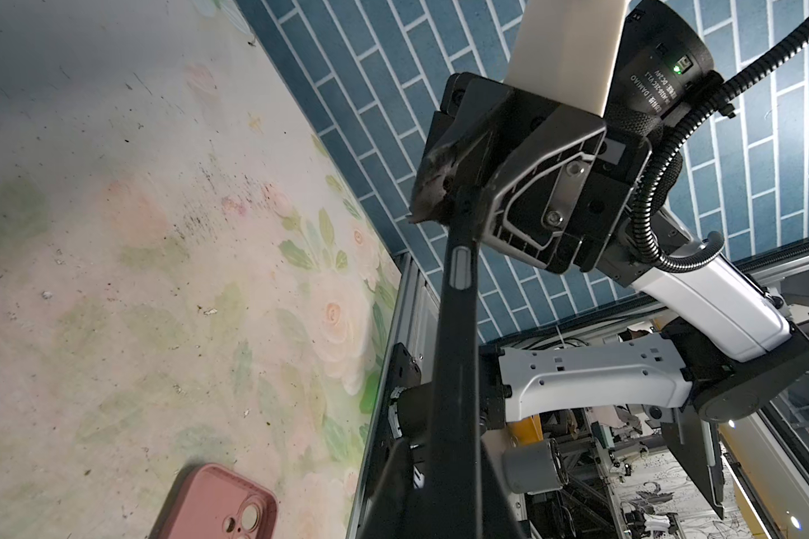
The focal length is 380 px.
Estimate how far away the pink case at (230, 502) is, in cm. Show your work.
Actual size ~ 7.7 cm
Edges: (165, 502), (276, 502)
Size in pixels = 276 - 165 = 111 px
Depth = focal length * actual size / size in pixels = 380 * 7.7 / 111 = 26.4 cm
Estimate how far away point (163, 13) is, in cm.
35.9
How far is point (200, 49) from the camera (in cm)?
38.8
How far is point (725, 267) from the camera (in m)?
0.29
